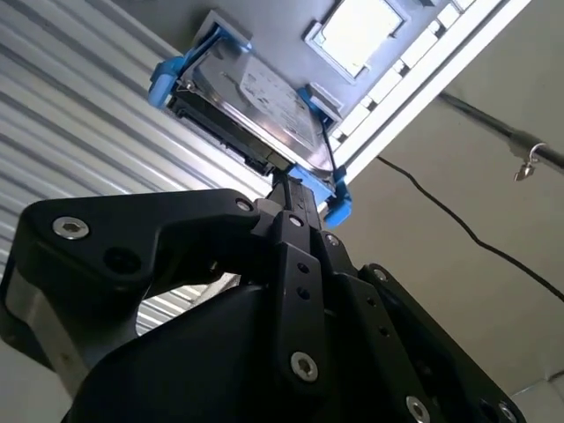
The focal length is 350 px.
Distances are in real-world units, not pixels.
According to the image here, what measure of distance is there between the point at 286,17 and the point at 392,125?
137mm

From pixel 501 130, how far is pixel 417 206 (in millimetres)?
806

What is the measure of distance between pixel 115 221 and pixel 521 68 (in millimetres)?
1291

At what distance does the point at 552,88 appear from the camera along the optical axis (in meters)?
1.070

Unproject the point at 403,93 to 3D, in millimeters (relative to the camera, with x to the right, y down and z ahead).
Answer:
(111, -105, 316)

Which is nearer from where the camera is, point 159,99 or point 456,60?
point 159,99

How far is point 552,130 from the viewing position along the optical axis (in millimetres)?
1147

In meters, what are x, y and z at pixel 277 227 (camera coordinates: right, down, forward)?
(-0.001, 0.006, 0.114)

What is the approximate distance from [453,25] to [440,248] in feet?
4.249

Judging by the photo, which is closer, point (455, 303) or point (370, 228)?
point (370, 228)

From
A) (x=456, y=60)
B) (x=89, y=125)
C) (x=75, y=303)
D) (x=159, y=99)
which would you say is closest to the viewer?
(x=75, y=303)

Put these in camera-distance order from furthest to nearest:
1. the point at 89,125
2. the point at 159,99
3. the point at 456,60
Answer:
the point at 89,125 > the point at 456,60 > the point at 159,99

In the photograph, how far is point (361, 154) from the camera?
34.6 centimetres

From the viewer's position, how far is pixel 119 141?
0.334 meters

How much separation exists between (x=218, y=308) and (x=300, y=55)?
0.844 feet

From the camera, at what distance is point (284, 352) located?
0.215 feet

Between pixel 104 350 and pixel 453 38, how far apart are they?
1.098 ft

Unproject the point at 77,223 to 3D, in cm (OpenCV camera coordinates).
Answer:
(-4.3, 0.3, 7.4)

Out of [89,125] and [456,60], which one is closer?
[456,60]

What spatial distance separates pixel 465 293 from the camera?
5.244 feet

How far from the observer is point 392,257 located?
1454mm

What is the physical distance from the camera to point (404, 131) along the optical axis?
1.141 m

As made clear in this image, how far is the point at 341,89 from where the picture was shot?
0.303m
